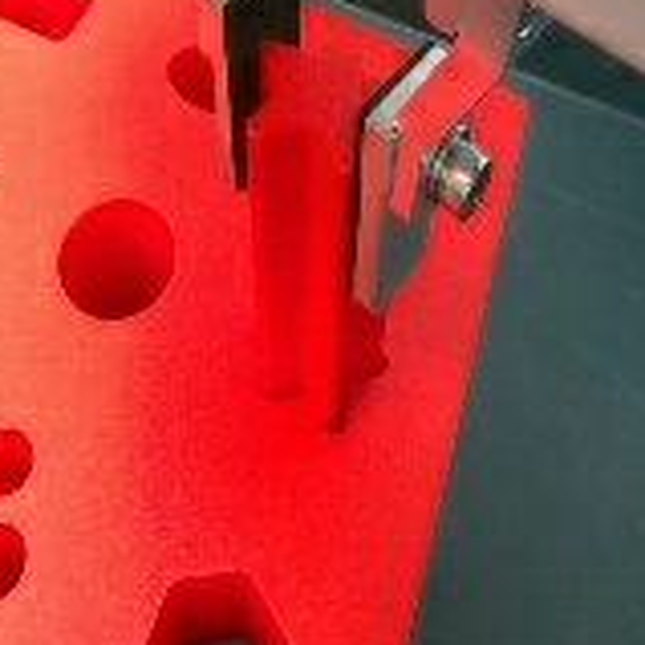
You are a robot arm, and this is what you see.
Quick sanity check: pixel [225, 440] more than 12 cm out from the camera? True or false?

True.

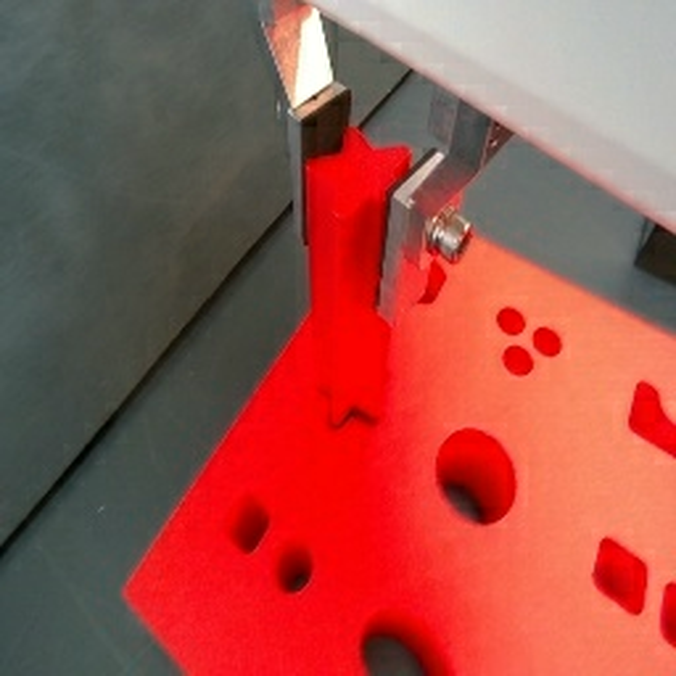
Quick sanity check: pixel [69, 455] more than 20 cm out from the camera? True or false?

True.

